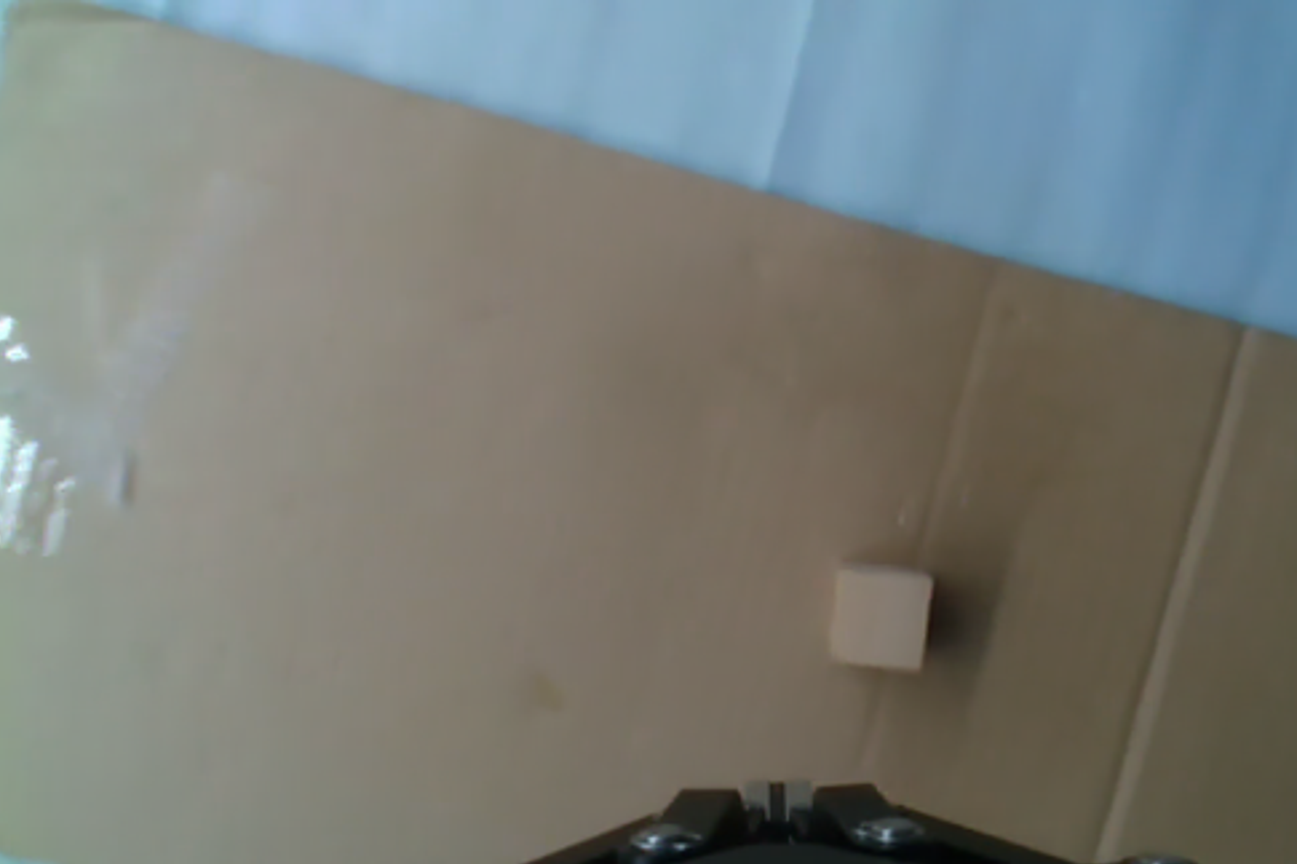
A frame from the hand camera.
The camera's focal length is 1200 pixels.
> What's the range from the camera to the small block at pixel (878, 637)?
0.389 meters
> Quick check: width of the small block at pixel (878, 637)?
0.030 meters
